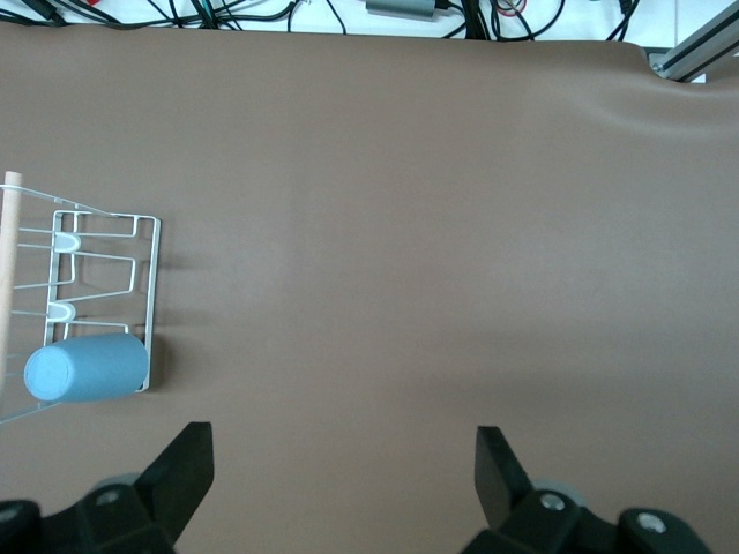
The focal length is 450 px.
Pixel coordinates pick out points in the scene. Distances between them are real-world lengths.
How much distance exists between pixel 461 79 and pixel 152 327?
0.526m

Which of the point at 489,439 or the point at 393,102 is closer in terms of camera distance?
the point at 489,439

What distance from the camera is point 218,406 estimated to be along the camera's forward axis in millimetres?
581

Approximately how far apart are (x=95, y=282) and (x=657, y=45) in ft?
2.699

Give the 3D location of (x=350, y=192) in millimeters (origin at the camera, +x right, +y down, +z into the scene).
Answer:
(-30, -119, 593)

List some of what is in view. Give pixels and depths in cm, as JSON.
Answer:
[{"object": "cup", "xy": [87, 367], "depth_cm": 44.3}]

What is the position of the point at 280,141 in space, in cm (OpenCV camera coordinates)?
(-12.4, -18.7, 59.3)

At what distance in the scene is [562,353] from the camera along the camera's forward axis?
1.959 feet

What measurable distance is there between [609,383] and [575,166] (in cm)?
29.6

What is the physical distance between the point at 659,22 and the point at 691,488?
0.638m

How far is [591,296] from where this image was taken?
0.600 metres

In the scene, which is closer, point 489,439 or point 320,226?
point 489,439

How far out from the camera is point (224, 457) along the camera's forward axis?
0.580 meters

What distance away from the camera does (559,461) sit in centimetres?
59.3

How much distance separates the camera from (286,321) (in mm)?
587

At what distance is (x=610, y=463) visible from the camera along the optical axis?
595 millimetres

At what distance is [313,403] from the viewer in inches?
23.03
